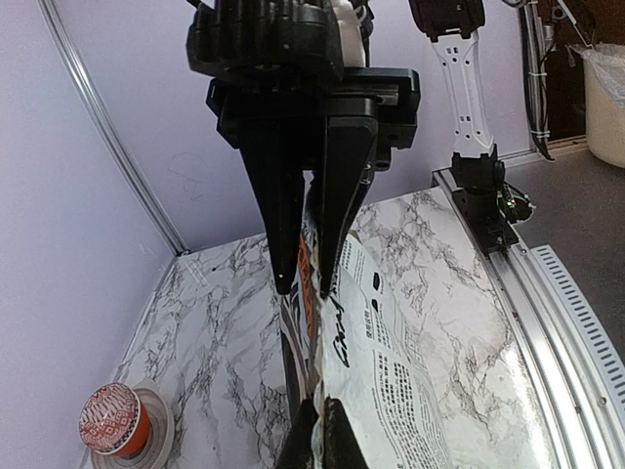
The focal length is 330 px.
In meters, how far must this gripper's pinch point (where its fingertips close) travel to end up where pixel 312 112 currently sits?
0.117

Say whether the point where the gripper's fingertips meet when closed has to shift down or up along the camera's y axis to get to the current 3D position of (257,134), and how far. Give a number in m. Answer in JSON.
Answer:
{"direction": "up", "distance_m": 0.100}

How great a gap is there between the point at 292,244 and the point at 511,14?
75.4 cm

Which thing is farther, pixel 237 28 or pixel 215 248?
pixel 215 248

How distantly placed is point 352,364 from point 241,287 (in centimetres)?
53.1

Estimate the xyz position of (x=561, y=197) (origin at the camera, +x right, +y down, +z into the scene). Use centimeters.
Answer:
(48.2, -8.6, 53.1)

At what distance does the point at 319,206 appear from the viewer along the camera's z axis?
14.2cm

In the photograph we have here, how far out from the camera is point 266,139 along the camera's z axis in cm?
13.9

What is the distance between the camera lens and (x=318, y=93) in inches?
5.39

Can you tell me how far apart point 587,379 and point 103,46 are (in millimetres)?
1099

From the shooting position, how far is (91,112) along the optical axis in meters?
0.656

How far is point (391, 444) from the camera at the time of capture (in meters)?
0.130

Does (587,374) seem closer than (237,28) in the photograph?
No

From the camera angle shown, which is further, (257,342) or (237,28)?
(257,342)

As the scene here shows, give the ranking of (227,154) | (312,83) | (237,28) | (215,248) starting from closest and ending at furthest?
1. (237,28)
2. (312,83)
3. (227,154)
4. (215,248)

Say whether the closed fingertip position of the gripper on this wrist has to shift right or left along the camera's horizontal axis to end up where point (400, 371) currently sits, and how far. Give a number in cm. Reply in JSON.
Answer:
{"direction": "right", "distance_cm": 4.9}

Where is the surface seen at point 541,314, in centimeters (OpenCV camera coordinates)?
(30.6, 10.0, 37.5)

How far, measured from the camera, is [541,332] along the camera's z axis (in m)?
0.355

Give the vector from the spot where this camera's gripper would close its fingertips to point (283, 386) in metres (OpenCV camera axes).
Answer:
(-0.051, 0.153, 0.343)

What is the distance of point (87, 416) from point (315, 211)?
0.519 metres

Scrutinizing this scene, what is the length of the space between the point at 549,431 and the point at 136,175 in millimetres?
977

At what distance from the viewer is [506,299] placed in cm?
42.3

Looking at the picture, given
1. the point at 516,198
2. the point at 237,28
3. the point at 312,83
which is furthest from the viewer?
the point at 516,198

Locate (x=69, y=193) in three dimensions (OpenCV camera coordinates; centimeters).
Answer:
(-54.3, -10.3, 57.3)

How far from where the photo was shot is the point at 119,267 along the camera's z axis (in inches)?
26.78

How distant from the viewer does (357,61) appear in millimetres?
149

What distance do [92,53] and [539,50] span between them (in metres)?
1.047
